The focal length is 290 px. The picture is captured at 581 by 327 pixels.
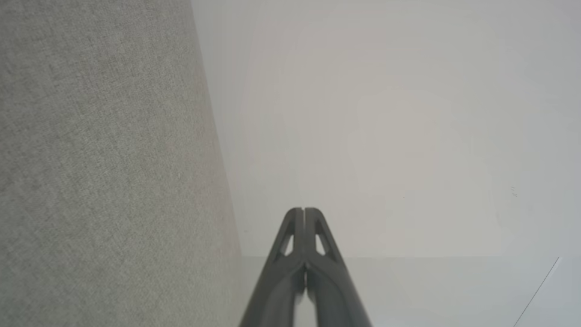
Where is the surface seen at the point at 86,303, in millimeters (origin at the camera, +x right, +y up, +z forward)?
(-118, -81, 167)

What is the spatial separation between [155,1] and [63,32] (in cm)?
11.7

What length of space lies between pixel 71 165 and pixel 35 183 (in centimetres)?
2.2

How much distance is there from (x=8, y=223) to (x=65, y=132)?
5.2 centimetres

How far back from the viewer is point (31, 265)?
13.8 centimetres

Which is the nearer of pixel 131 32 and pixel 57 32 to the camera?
pixel 57 32

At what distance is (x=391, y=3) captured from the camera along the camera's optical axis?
44.7 centimetres

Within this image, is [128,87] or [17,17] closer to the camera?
[17,17]

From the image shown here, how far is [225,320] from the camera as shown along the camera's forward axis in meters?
0.40

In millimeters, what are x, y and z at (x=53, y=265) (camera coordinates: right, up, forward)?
(-120, -52, 148)

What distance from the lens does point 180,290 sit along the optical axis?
10.69 inches

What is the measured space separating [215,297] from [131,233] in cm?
19.5

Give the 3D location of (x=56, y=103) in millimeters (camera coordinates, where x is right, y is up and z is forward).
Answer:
(-118, 30, 156)

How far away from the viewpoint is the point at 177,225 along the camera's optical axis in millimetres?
276

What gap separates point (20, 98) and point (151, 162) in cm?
10.7

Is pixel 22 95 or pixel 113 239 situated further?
pixel 113 239

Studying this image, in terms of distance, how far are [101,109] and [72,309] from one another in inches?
4.57

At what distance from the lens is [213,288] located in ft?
1.18

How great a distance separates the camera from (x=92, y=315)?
6.70 inches

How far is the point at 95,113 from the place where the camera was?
0.18 metres

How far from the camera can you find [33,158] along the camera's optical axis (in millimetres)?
143
